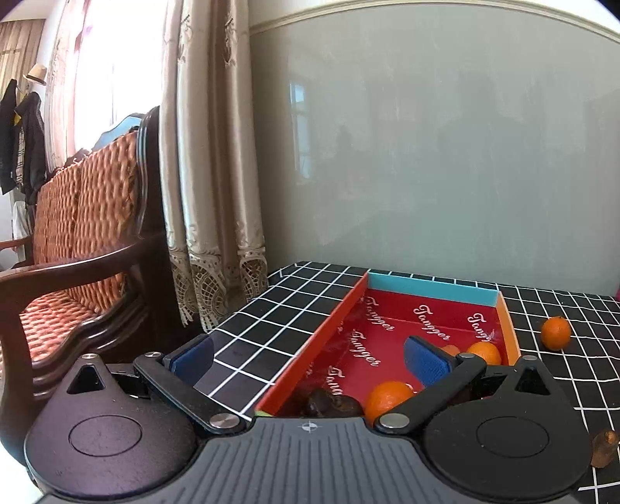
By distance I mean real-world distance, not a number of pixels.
If I drew a straight line from the spot at pixel (68,231) to the spot at pixel (355,297), how long would it be? Reply in plain English. Answer: roughly 111.0 cm
Can you tell if the spot at pixel (85,346) is more than 30 cm away from the camera? Yes or no? Answer: Yes
Estimate the real-world distance between the spot at pixel (259,230) and the spot at pixel (85,346). Reply in plain English. Answer: approx 47.3 cm
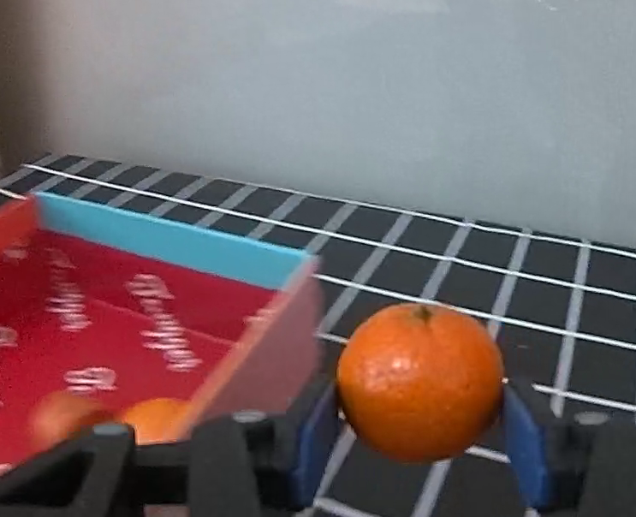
If I drew a straight line from the spot at pixel (531,128) to the spot at pixel (554,5), how long would it be? Reply in plain English. Answer: roughly 8.6 cm
Can you tell if the spot at pixel (308,206) is more than 68 cm away from the camera? Yes or no? Answer: No
Estimate the real-world distance between the spot at pixel (308,206) and the spot at pixel (458,490). Reply in plain English. Answer: approx 25.3 cm
